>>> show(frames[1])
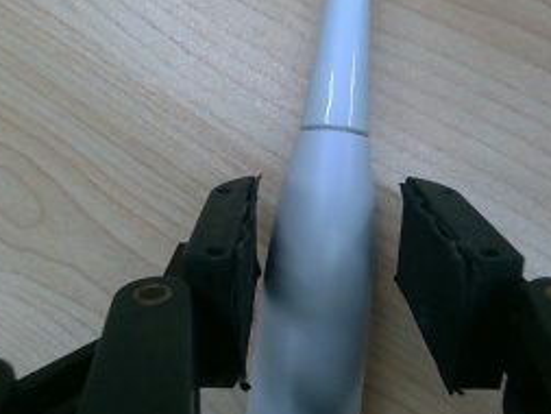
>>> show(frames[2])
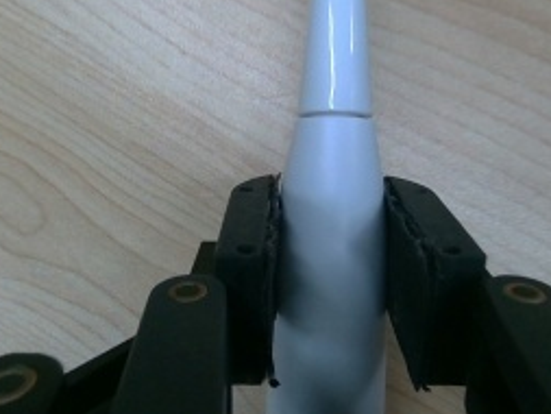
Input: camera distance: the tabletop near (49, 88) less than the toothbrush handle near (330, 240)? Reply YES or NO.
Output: NO.
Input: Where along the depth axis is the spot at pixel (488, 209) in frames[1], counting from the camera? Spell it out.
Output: Five inches.
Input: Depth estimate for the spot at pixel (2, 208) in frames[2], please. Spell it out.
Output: Five inches.
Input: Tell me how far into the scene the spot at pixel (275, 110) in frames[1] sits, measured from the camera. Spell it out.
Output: Five inches.
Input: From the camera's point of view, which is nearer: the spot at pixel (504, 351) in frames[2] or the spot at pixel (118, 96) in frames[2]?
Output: The spot at pixel (504, 351) in frames[2].
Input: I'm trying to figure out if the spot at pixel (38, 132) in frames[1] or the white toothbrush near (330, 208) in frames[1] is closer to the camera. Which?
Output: The white toothbrush near (330, 208) in frames[1].
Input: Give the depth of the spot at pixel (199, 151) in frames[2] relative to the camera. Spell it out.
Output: Five inches.
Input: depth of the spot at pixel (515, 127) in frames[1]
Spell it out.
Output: Four inches.
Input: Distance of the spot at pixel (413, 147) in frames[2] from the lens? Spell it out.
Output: Five inches.
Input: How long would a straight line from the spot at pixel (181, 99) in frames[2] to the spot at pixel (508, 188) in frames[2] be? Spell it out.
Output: Three inches.
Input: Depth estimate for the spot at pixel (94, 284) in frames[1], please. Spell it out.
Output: Five inches.
